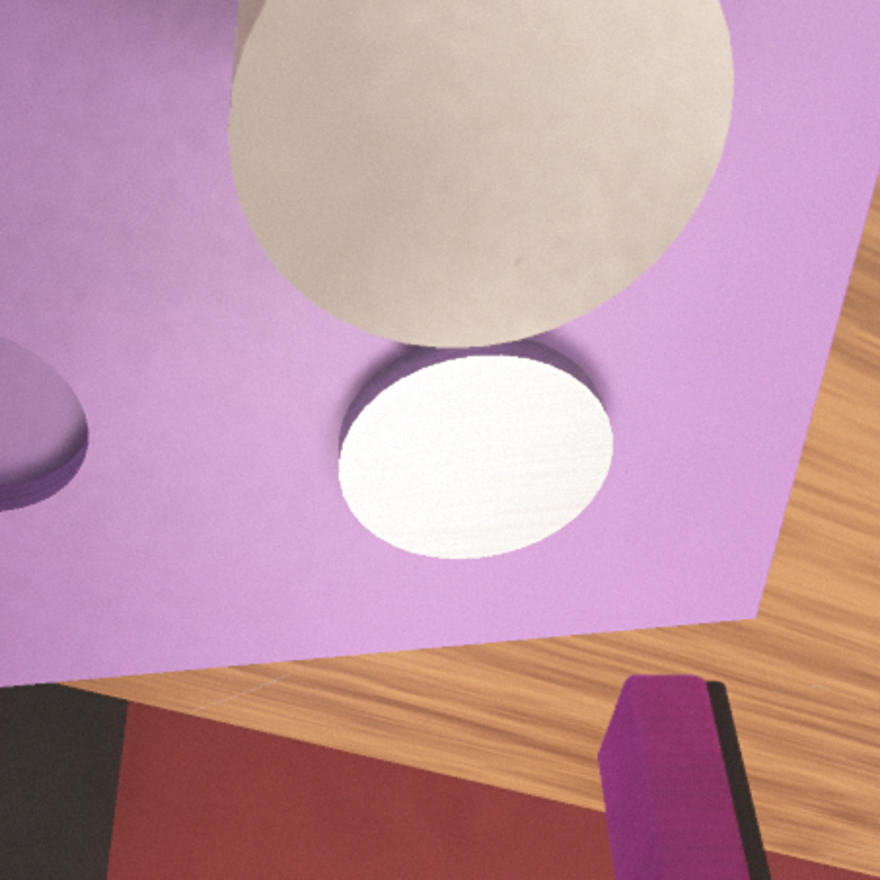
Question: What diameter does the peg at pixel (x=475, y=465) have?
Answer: Approx. 5.2 cm

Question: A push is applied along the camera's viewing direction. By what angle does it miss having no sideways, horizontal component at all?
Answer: Approx. 42 degrees

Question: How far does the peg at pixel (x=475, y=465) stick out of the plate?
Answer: Approx. 0.6 cm

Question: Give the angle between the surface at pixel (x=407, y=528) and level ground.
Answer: Approx. 0 degrees

